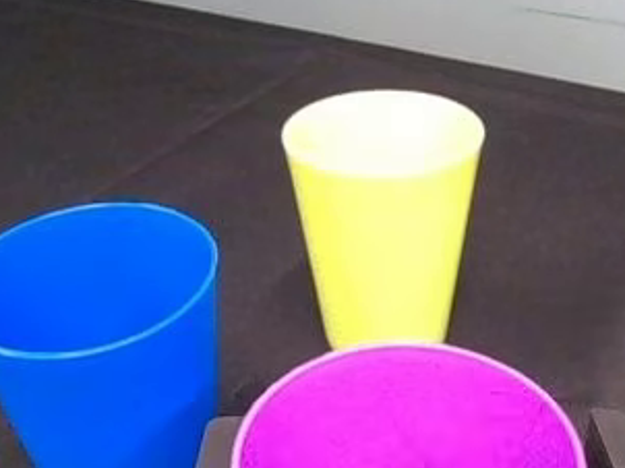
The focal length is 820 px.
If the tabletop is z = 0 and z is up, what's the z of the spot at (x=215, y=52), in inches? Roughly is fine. 0
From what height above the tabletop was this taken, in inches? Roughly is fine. 8
